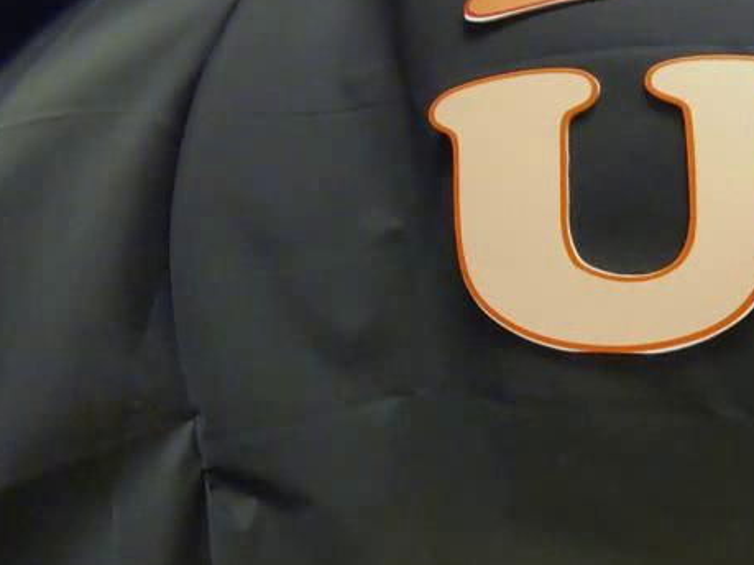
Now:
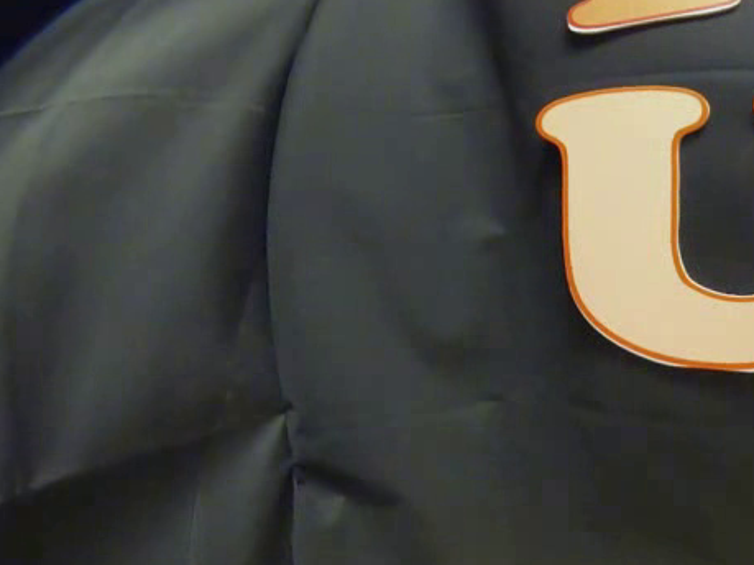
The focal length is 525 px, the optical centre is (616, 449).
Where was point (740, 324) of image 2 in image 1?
[634, 304]
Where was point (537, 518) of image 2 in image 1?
[451, 513]
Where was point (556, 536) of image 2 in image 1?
[471, 530]
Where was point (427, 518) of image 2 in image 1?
[339, 517]
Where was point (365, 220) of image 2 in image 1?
[264, 222]
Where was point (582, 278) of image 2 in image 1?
[474, 266]
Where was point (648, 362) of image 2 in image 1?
[544, 348]
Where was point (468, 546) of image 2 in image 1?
[384, 544]
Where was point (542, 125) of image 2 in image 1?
[434, 115]
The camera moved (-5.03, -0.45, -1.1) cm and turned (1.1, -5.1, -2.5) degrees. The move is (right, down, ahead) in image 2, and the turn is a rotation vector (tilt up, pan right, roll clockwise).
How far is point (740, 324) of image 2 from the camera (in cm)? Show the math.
In image 1: (634, 304)
Lens distortion: too large to triangulate
Depth by eye ≈ 46.7 cm
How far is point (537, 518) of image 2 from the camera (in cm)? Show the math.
In image 1: (451, 513)
Lens distortion: too large to triangulate
Depth by eye ≈ 62.1 cm
